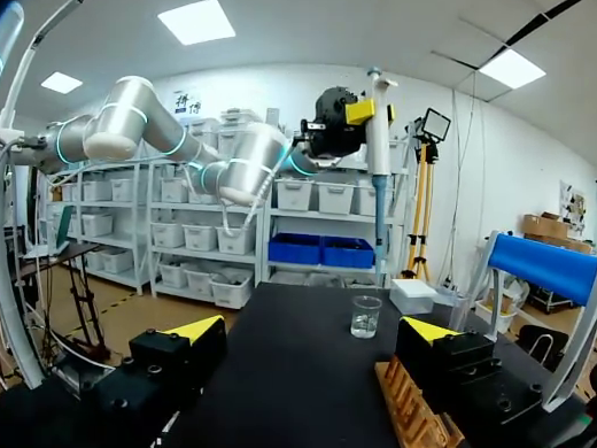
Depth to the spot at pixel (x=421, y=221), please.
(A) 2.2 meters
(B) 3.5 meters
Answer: (A)
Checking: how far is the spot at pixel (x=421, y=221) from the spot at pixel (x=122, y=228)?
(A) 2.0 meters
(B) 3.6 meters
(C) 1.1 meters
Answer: (B)
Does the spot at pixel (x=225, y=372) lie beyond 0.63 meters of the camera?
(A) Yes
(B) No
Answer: (B)
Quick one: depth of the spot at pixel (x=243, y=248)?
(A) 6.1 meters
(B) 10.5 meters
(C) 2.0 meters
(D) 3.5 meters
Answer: (C)
